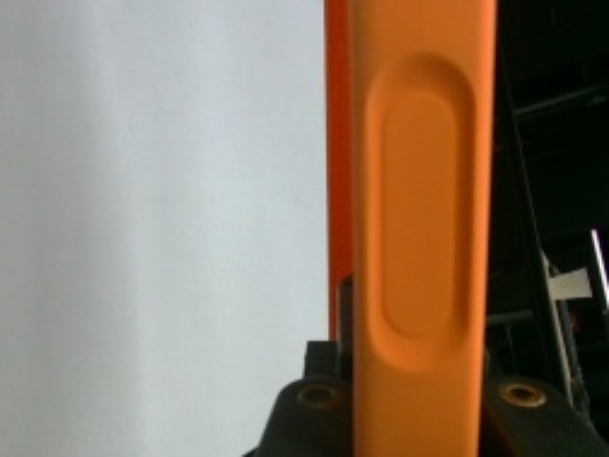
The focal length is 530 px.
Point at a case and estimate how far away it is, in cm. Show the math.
Location: (416, 235)
Edge pixels: (356, 282), (486, 282)
Size in pixels = 486 - 356 = 130 px
Physical size ≈ 1.3 cm
Depth = focal length × physical size / size in pixels = 530 × 1.3 / 130 = 5.3 cm
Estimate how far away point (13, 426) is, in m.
0.164
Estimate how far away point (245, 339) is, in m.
0.283
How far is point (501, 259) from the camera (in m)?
1.796
